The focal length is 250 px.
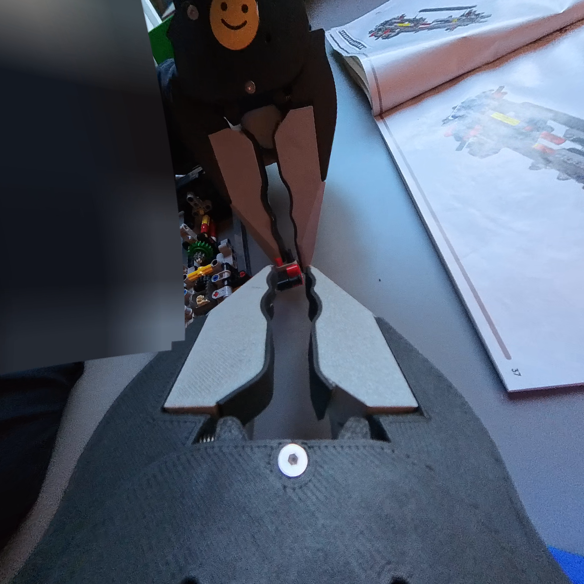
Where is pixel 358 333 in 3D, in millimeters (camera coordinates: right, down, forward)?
(24, 15, 87)

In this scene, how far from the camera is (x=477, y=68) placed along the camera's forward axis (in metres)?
0.219

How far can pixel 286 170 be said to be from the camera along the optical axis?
152mm

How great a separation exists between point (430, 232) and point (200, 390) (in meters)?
0.170

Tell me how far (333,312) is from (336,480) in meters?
0.058

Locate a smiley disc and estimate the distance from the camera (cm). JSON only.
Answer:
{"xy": [234, 22], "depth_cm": 12.6}

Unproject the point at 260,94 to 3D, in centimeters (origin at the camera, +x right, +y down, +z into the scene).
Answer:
(-1.8, -11.1, 13.8)

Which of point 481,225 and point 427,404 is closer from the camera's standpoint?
point 427,404

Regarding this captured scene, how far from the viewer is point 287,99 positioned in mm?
141

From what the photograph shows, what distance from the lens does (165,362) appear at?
0.076m

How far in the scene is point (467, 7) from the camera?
255 mm

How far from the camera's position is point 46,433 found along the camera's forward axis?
0.209 meters

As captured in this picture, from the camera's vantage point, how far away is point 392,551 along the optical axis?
3.9cm

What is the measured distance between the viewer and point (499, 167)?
0.552ft

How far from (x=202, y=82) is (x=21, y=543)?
349 millimetres

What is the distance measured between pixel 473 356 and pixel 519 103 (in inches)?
7.82

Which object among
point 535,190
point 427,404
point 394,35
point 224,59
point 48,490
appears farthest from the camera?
point 394,35

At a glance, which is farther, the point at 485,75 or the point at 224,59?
the point at 485,75
